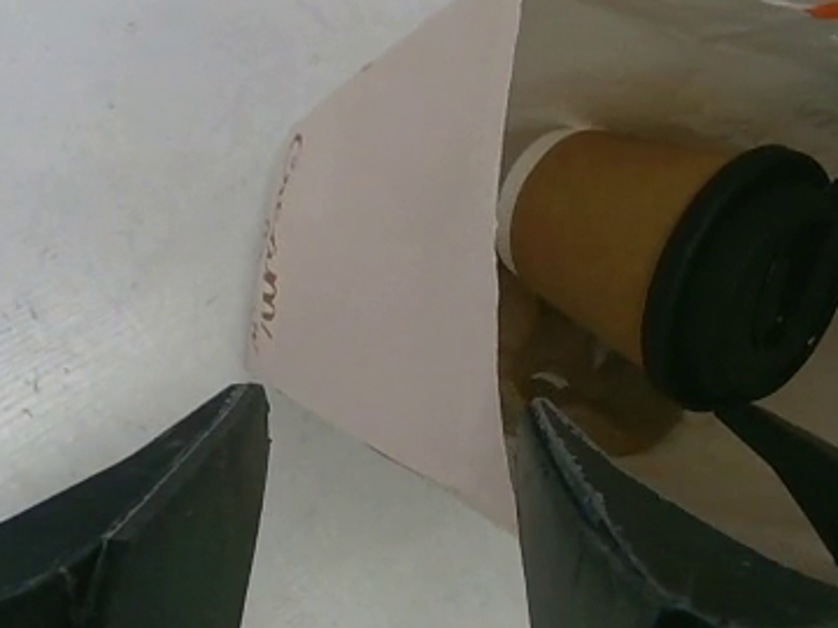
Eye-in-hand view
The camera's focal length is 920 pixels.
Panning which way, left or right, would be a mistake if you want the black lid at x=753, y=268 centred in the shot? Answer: left
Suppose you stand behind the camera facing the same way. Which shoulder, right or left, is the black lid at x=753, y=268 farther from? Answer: left
